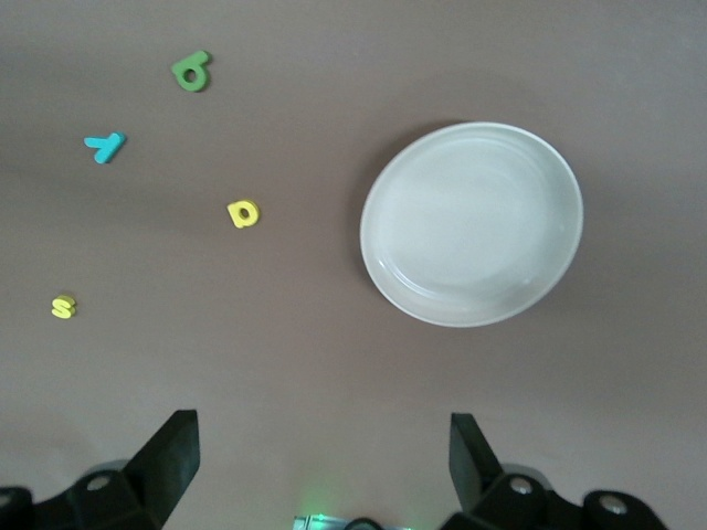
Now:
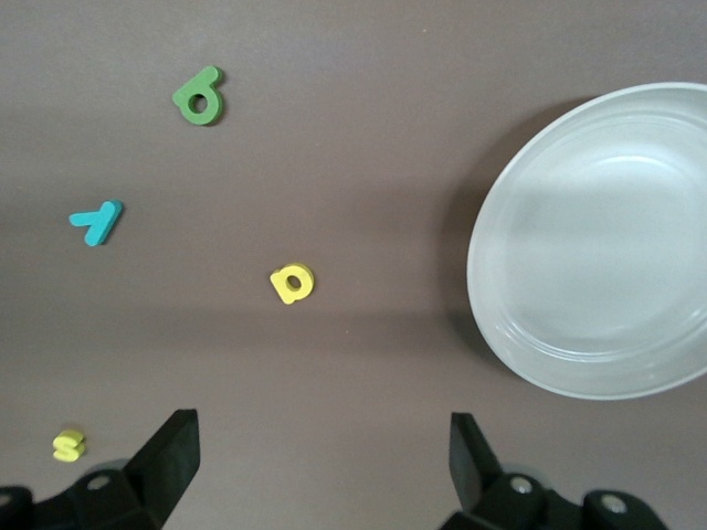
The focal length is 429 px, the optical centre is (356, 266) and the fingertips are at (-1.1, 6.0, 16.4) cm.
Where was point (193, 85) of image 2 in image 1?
[188, 62]
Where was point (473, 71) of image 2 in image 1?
[382, 88]
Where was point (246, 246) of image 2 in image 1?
[213, 182]
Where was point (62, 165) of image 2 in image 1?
[83, 99]
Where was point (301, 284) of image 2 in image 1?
[250, 215]
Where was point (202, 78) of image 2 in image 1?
[195, 59]
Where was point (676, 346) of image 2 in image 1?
[502, 296]
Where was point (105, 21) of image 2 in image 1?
[126, 2]
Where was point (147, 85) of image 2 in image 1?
[153, 54]
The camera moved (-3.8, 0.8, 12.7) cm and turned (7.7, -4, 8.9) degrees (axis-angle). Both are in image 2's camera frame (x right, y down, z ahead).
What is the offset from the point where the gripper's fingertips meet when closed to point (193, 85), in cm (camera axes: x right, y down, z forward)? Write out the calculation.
Match in image 1: (188, 62)
Lens distortion: small
With the camera's turn undone = (188, 62) rotated by (-7.7, 4, -8.9) degrees = (206, 156)
Parallax in y = 156 - 85 = 71 px
Pixels from centre = 156 - 266 = -110 px
Depth = (focal length × move down - pixels from centre × move ahead) / parallax = (429 × 0.8 - (-110) × 12.7) / 71 = (343.2 - (-1397)) / 71 = 1740.2 / 71 = 24.5 cm
Right of the camera ≈ -9.4 cm
Down from the camera ≈ -10.5 cm
Offset = (right, down, depth) - fingertips = (-9.4, -10.5, 24.5) - (-1.1, 6.0, 16.4) = (-8.3, -16.5, 8.1) cm
Would closing now pinch that exact spot? no
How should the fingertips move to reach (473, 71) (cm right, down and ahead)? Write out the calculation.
Match in image 1: (382, 88)
Lens distortion: small
With the camera's turn undone = (382, 88) rotated by (-7.7, 4, -8.9) degrees = (388, 148)
Parallax in x = 388 - 473 = -85 px
Pixels from centre = 388 - 356 = 32 px
Depth = (focal length × move right - pixels from centre × move ahead) / parallax = (429 × (-3.8) - 32 × 12.7) / (-85) = (-1630.2 - 406.4) / (-85) = -2036.6 / (-85) = 24.0 cm
Right of the camera ≈ 6.6 cm
Down from the camera ≈ -11.1 cm
Offset = (right, down, depth) - fingertips = (6.6, -11.1, 24.0) - (-1.1, 6.0, 16.4) = (7.7, -17.1, 7.6) cm
Would closing now pinch that exact spot? no
